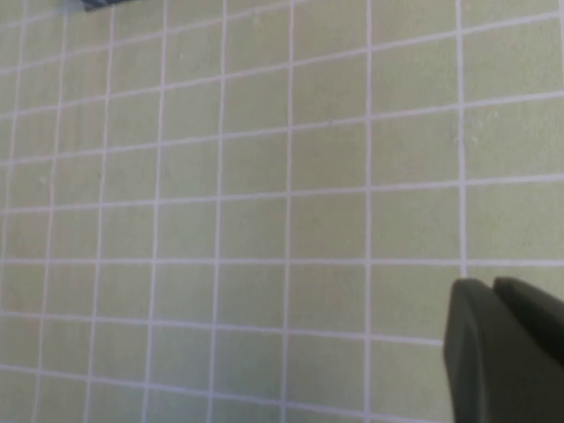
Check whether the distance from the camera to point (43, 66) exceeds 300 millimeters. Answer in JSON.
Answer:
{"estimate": true}
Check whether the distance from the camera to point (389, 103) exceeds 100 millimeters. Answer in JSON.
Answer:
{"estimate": true}
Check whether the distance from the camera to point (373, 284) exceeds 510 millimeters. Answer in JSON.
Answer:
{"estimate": false}
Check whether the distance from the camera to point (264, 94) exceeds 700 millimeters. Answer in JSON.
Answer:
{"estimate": false}
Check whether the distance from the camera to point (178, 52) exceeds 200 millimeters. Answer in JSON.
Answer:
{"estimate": true}
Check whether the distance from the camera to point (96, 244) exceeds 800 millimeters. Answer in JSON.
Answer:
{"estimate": false}
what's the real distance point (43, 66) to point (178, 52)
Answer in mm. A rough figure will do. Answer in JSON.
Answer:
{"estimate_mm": 125}
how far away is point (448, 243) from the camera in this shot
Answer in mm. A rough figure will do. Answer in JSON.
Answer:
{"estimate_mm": 279}
